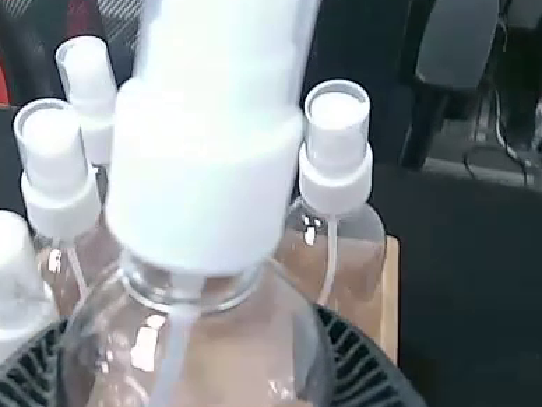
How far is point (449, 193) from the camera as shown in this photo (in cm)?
37.9

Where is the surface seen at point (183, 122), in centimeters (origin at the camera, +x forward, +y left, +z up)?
(7.6, 1.1, 1.0)

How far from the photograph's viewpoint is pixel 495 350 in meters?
0.298

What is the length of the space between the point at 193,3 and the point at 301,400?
0.064 meters

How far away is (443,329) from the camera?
1.006 feet

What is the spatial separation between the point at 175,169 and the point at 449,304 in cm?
26.5

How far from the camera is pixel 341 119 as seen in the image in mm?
208

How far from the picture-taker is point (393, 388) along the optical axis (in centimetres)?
10.4

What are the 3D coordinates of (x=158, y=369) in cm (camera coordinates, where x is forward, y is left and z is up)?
(9.7, 1.8, -2.6)

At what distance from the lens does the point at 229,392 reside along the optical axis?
0.099 metres

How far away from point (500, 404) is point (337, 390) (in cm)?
20.0

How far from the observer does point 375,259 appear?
0.839 ft

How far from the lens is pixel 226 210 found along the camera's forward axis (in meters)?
0.080

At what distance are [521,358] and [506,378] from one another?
0.014 meters

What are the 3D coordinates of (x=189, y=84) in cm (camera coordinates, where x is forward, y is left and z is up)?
(7.5, 1.0, 1.4)

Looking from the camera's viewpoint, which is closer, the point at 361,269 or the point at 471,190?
the point at 361,269

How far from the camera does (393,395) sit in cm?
10.3

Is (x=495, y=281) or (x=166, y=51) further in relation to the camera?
(x=495, y=281)

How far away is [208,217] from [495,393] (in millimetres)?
240

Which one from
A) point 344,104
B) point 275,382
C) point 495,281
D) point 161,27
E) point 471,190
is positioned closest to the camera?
point 161,27

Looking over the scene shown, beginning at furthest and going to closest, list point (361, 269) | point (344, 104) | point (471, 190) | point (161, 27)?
point (471, 190), point (361, 269), point (344, 104), point (161, 27)

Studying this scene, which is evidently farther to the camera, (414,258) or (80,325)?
(414,258)
